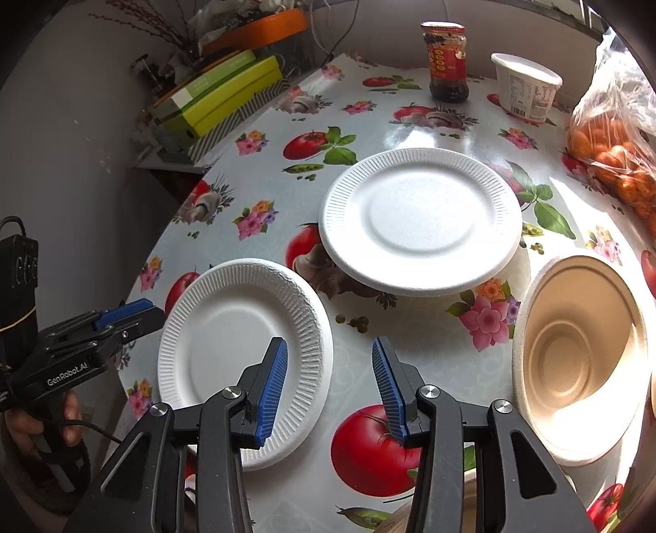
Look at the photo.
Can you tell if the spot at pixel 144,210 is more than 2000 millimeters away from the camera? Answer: No
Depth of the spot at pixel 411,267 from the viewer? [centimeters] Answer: ~17.6 centimeters
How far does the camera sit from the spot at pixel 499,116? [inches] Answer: ~9.8 inches
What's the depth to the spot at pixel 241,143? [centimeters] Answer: ~35.0 centimeters
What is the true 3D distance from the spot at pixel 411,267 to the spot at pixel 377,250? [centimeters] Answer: ~3.1 centimeters
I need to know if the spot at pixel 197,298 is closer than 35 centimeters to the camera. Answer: Yes
